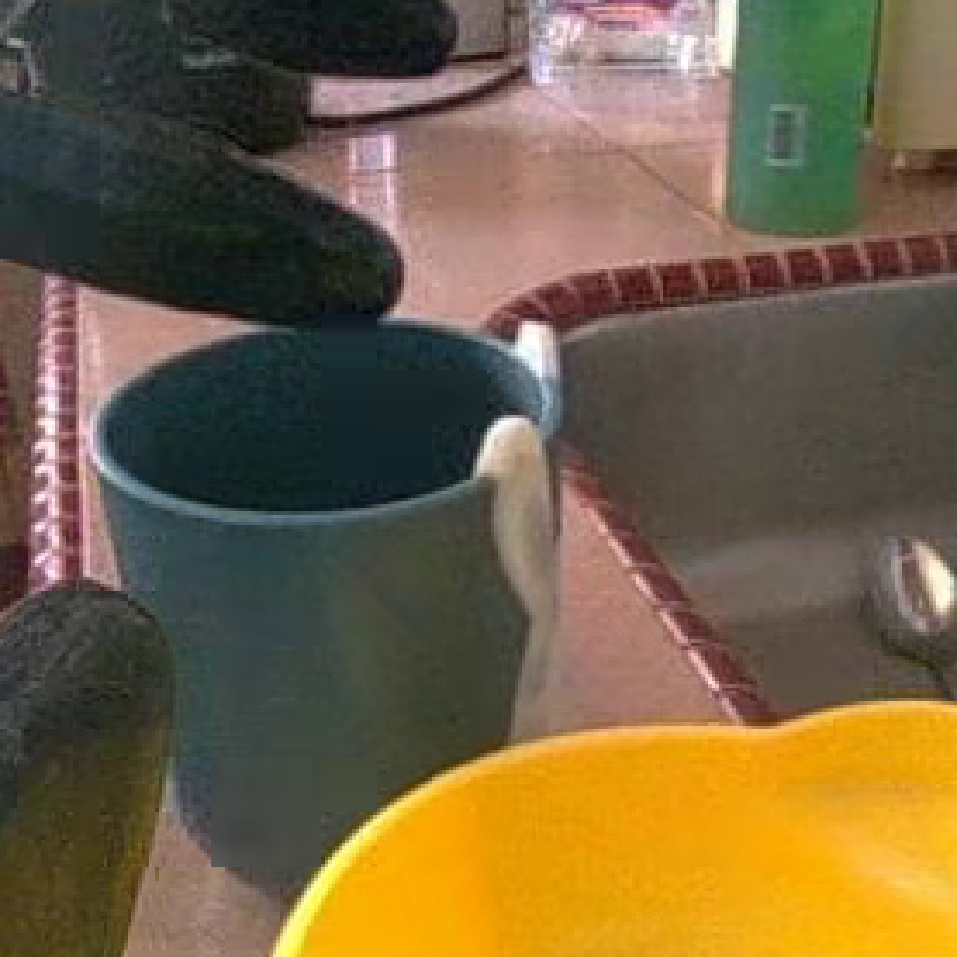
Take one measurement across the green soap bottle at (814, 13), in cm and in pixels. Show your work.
Physical size ≈ 5.4 cm
Edge pixels: (740, 9), (875, 18)
Size in the image = √((875 - 740)² + (18 - 9)²) = 135 px
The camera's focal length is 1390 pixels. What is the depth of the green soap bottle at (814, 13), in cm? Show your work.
Distance from the camera = focal length × physical size / size in the image = 1390 × 5.4 / 135 = 55.6 cm
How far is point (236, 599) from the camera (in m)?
0.213
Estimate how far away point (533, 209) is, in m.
0.652
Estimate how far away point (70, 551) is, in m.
0.393
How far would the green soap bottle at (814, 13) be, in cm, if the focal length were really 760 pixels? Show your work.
Distance from the camera = focal length × physical size / size in the image = 760 × 5.4 / 135 = 30.4 cm
